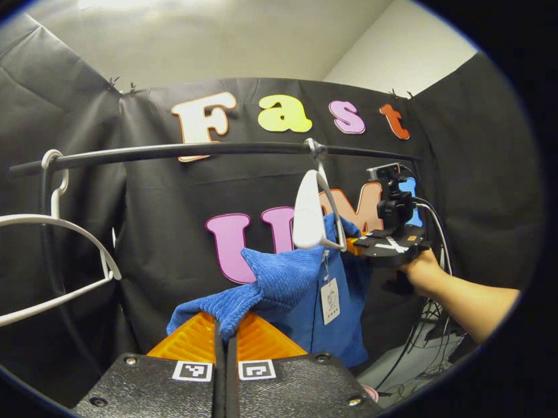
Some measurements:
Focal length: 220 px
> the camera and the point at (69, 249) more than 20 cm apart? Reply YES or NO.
YES.
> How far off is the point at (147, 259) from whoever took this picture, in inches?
Looks like 22.0 in.
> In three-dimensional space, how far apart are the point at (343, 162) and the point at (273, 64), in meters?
I'd say 1.649 m.
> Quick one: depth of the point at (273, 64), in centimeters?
Roughly 166.1 cm from the viewpoint.
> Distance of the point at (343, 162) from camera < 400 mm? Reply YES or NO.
NO.
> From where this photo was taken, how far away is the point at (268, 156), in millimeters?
Somewhere near 738 mm.
